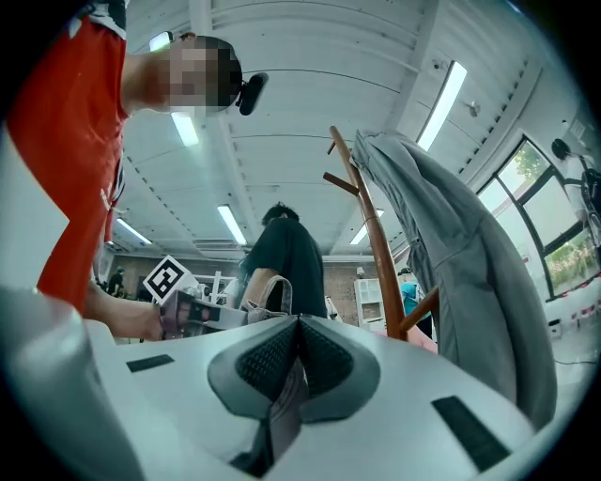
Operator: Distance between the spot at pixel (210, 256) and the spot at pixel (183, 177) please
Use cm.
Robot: 257.7 cm
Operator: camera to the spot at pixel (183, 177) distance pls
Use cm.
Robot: 178.4 cm
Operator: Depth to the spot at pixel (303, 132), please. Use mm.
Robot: 1457 mm
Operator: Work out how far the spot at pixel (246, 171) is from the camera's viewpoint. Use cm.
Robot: 187.8 cm
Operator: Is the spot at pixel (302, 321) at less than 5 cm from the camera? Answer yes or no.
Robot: No
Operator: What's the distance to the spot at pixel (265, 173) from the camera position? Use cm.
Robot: 192.8 cm
